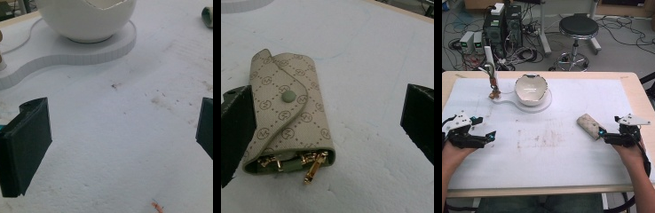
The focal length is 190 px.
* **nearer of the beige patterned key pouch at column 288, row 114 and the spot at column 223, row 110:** the spot at column 223, row 110
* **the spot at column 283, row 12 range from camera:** 282 mm
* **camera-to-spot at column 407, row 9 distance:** 1963 mm
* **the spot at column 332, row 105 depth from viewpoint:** 182 mm
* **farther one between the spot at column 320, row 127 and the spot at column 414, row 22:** the spot at column 414, row 22
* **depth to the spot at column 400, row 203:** 136 mm
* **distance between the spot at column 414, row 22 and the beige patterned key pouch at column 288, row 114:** 291 mm
